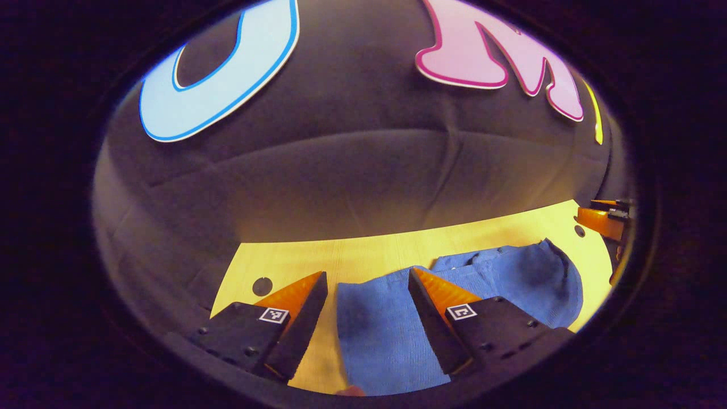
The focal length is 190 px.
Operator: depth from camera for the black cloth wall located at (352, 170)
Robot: It's 20.5 centimeters away.
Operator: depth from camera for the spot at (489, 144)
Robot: It's 17.2 centimeters away.
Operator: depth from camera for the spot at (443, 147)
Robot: It's 18.0 centimeters away.
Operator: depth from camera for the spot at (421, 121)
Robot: It's 15.7 centimeters away.
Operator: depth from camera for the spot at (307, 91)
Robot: It's 12.7 centimeters away.
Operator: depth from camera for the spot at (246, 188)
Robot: It's 21.8 centimeters away.
